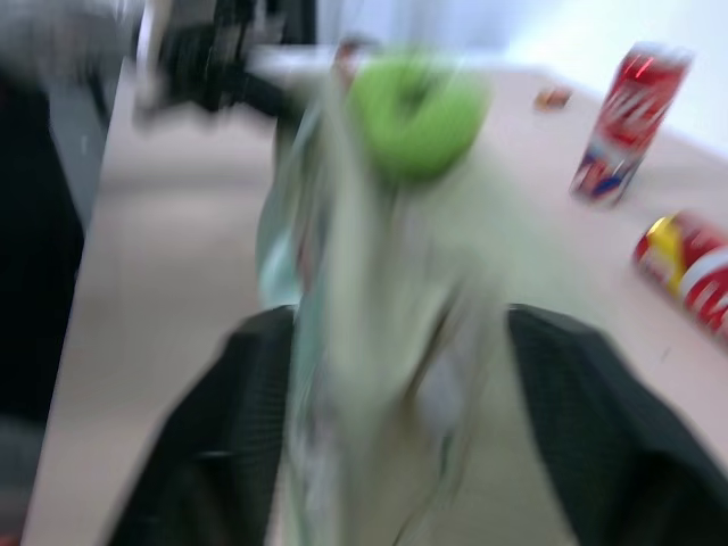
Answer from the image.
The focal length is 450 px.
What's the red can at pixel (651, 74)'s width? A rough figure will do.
5 cm
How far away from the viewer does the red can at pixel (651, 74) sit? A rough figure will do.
39 cm
